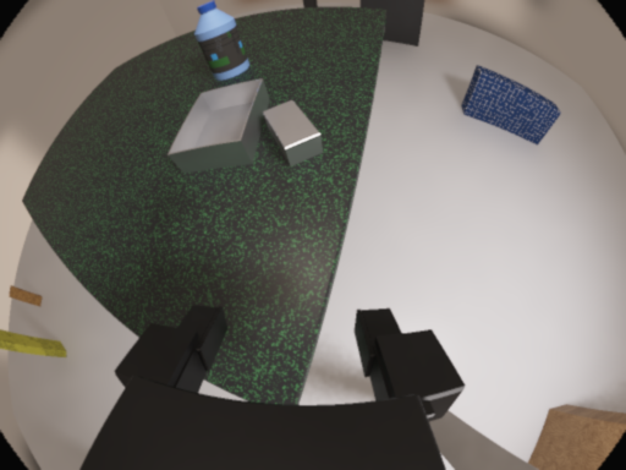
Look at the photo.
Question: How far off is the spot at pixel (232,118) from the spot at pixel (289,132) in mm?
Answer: approx. 117 millimeters

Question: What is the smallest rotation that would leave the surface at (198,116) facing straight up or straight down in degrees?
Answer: approx. 90°

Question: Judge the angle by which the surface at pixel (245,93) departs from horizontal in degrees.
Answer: approx. 90°

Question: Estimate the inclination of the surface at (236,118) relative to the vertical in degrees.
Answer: approx. 90°

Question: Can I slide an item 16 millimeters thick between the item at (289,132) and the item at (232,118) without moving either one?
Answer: no

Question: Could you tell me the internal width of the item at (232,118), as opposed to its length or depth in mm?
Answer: approx. 88 millimeters

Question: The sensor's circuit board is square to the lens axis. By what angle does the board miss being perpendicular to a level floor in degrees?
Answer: approx. 67°

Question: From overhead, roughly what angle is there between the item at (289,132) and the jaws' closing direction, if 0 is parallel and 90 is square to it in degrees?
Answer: approx. 65°

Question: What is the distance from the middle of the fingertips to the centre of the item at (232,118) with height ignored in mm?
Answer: approx. 235 millimeters

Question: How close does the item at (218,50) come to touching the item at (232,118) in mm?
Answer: approx. 98 millimeters

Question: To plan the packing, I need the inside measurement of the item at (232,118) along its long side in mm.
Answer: approx. 112 millimeters

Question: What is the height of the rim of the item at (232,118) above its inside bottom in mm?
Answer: approx. 34 millimeters

